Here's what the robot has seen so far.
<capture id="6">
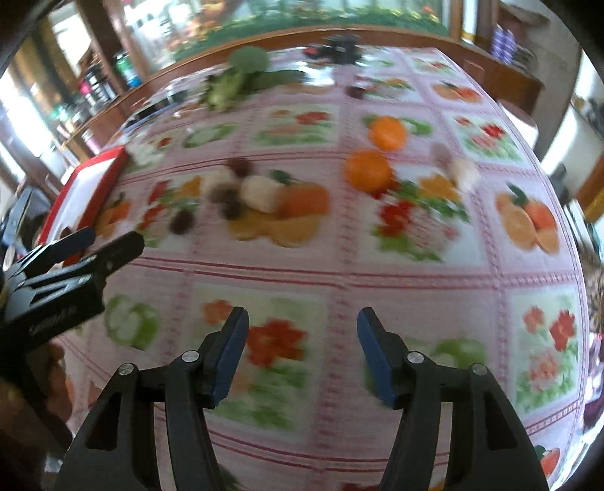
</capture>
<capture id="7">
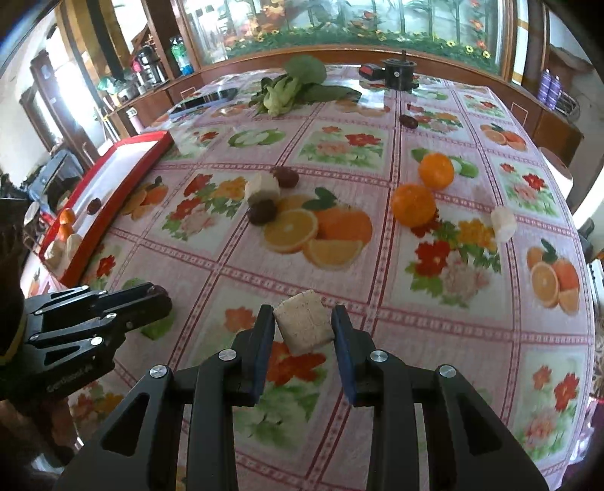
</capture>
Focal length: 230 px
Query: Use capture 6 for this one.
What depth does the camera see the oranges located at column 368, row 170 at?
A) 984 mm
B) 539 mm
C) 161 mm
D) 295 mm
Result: C)
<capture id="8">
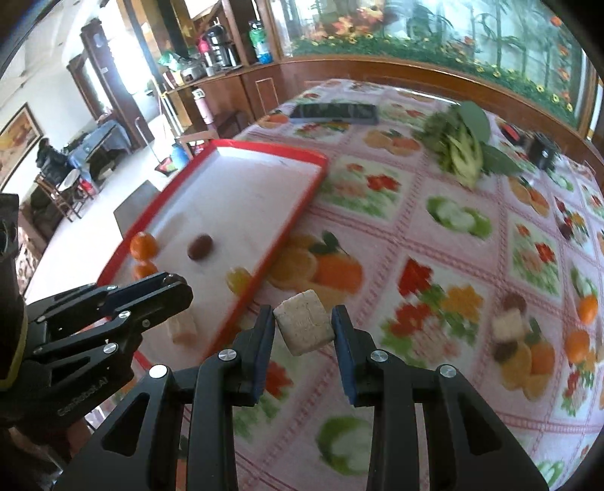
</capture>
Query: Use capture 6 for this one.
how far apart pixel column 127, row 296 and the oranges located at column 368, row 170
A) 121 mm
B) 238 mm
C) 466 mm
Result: B)
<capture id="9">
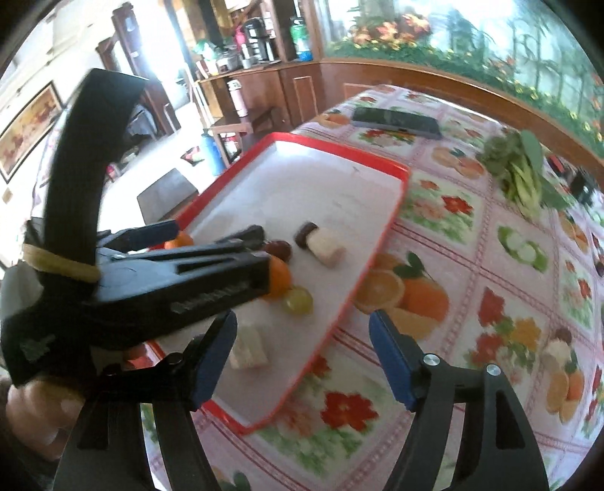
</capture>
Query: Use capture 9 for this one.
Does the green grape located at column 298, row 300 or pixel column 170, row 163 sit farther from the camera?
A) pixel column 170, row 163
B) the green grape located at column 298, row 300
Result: A)
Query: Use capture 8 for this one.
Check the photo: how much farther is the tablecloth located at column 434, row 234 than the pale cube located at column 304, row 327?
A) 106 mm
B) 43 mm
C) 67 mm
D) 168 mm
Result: A)
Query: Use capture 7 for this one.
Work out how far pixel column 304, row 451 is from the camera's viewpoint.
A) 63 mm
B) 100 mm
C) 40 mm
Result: B)
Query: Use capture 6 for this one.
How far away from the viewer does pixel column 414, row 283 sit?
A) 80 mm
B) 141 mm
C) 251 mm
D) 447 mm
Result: B)
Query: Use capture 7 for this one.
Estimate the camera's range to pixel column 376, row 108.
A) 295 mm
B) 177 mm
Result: A)
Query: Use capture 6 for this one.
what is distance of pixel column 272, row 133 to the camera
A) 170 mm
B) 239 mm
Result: B)
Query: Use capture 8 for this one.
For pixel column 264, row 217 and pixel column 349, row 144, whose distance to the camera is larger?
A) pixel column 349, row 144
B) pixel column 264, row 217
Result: A)
